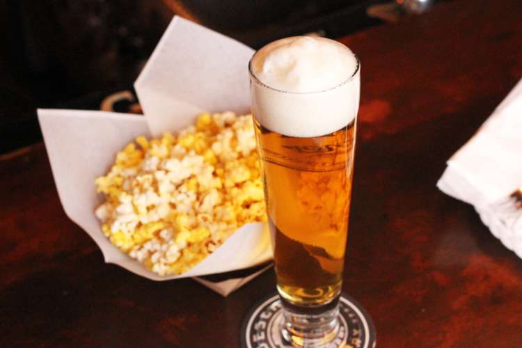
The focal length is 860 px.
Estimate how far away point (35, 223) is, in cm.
71.8
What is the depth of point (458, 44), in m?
0.907
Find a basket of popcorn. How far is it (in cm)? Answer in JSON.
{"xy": [170, 165], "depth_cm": 65.3}
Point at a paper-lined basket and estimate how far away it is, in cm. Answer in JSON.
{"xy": [170, 108], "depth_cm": 72.9}
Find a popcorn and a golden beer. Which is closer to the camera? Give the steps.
Popcorn: at (182, 193), depth ~ 64.8 cm
Golden beer: at (307, 174), depth ~ 54.8 cm
Compare the depths: 54.8 < 64.8
Closer to the camera: golden beer
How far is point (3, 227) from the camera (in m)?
0.716
